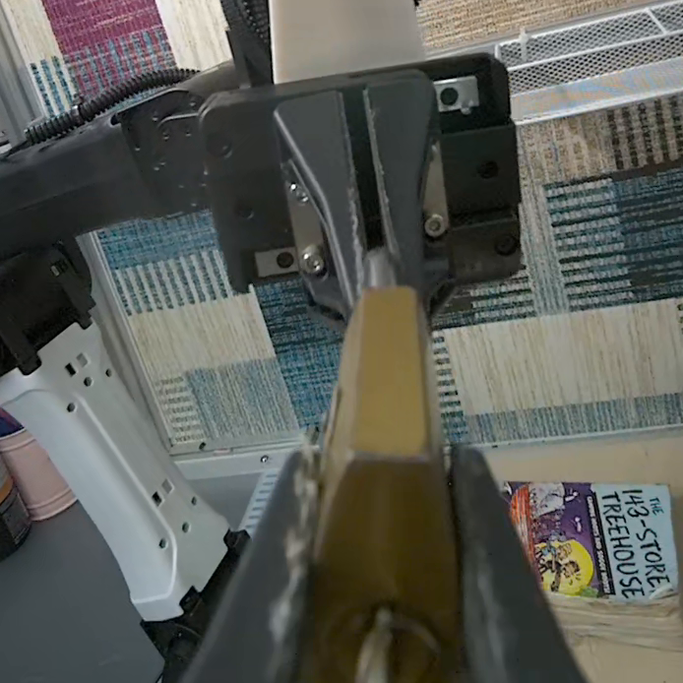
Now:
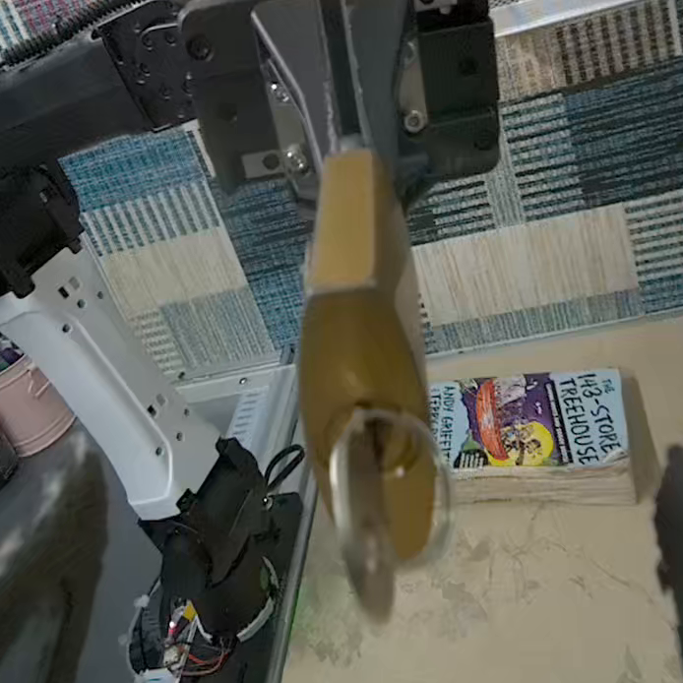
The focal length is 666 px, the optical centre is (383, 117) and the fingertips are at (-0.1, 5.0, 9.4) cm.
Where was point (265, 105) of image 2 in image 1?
[282, 204]
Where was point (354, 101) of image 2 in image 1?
[379, 210]
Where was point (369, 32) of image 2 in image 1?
[393, 138]
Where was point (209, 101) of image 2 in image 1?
[224, 198]
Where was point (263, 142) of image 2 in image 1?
[278, 240]
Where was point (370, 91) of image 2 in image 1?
[396, 199]
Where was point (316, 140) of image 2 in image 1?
[338, 246]
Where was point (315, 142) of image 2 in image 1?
[336, 247]
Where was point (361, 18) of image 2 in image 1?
[385, 122]
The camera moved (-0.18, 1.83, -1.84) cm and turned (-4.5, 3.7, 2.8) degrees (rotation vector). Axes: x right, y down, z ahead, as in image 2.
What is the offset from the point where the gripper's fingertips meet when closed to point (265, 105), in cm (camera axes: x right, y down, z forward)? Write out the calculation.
Match in image 1: (282, 204)
Lens distortion: small, but non-square pixels can throw off triangulation
Depth ≈ 21.7 cm
Right of the camera = (x - centre x) · depth / focal length = (265 - 383) · 21.7 / 666 = -3.8 cm
Down from the camera = (y - centre y) · depth / focal length = (105 - 117) · 21.7 / 666 = -0.4 cm
From the fingertips = (right, down, depth) - fingertips = (-3.8, -0.4, 21.7) - (-0.1, 5.0, 9.4) = (-3.7, -5.4, 12.3) cm
Between the fingers? no
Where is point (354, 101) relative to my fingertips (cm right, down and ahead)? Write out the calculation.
Match in image 1: (379, 210)
Lens distortion: small, but non-square pixels can throw off triangulation
Depth ≈ 16.5 cm
Right of the camera = (x - centre x) · depth / focal length = (354 - 383) · 16.5 / 666 = -0.7 cm
Down from the camera = (y - centre y) · depth / focal length = (101 - 117) · 16.5 / 666 = -0.4 cm
From the fingertips = (right, down, depth) - fingertips = (-0.7, -0.4, 16.5) - (-0.1, 5.0, 9.4) = (-0.6, -5.4, 7.1) cm
Between the fingers? no
